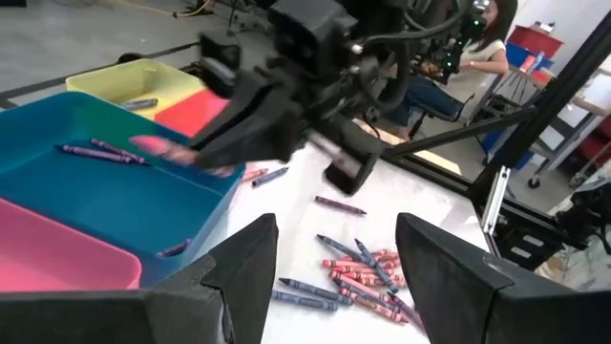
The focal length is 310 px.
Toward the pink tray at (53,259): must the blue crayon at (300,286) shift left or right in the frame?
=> left
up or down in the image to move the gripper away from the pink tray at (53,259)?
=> up
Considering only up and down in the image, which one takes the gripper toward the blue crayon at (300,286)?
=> down
